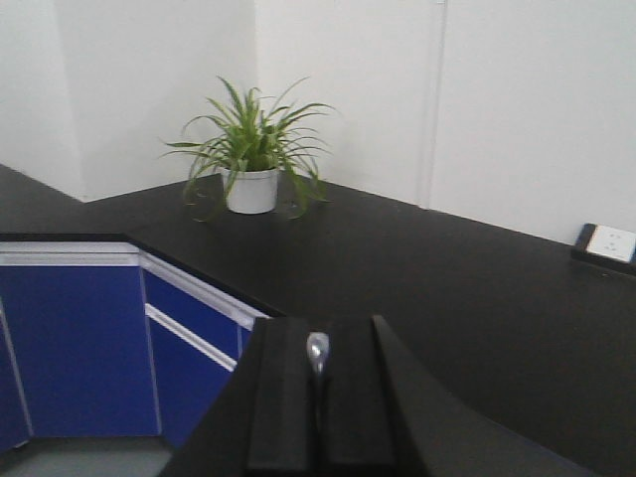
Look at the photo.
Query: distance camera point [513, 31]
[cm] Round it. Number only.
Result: 119
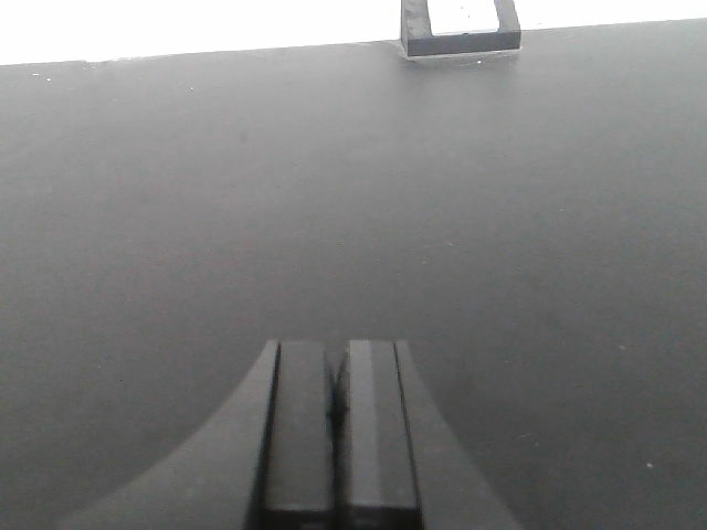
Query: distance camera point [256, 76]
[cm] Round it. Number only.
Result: 72
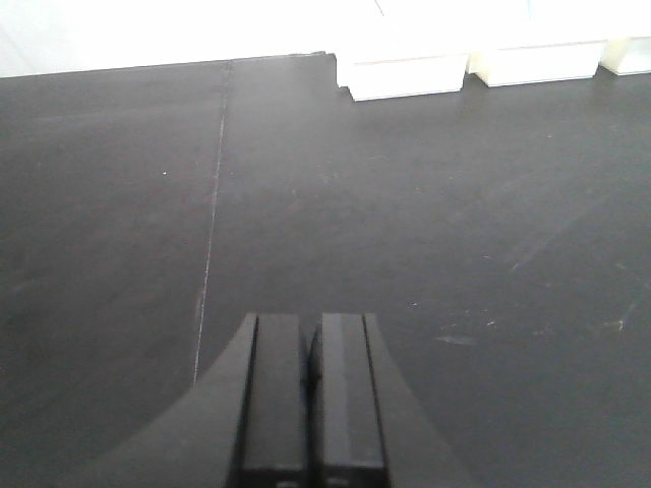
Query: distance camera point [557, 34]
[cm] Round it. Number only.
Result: 53
